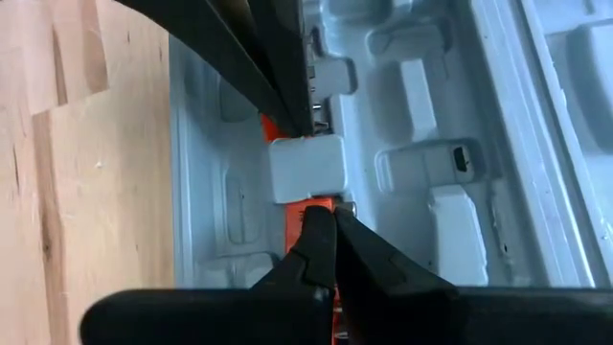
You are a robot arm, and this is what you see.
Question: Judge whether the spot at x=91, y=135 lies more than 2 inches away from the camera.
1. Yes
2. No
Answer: 1.

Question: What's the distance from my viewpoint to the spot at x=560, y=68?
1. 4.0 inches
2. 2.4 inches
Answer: 1.

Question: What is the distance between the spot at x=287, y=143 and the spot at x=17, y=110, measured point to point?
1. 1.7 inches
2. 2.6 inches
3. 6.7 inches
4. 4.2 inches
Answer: 4.

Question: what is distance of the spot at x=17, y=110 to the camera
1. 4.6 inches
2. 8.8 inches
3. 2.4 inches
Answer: 1.

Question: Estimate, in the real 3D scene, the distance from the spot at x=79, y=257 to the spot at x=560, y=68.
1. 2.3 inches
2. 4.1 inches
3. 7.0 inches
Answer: 3.

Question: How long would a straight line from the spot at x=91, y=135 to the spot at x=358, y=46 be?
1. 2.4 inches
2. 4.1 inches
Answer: 2.

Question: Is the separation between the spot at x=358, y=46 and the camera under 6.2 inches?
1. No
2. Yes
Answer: 2.

